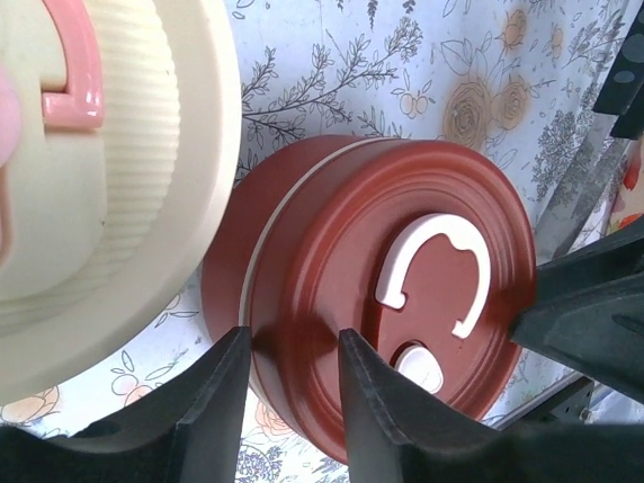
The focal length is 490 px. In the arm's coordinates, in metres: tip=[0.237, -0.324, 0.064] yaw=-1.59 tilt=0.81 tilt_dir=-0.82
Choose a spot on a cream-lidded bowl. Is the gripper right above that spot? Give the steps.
Cream-lidded bowl: at (32, 117)
Going straight down, the gripper lands at: (294, 336)
Gap right in the picture ≈ -0.063 m
Gap up in the picture ≈ 0.066 m
Picture right, in the arm's axes = (cos(yaw), sin(yaw)) = (cos(-1.59), sin(-1.59)) = (-0.019, -1.000)
Picture up, in the arm's axes = (-sin(yaw), cos(yaw)) = (1.000, -0.019)
Move = gap right * picture right + gap up * picture up = -0.063 * (-0.019, -1.000) + 0.066 * (1.000, -0.019) = (0.067, 0.062) m
Target = tip + move = (0.237, -0.324) + (0.067, 0.062) = (0.304, -0.262) m
Length of the move = sqrt(0.067^2 + 0.062^2) = 0.091 m
Lined up (within 0.02 m)? 0.091 >= 0.02, so no
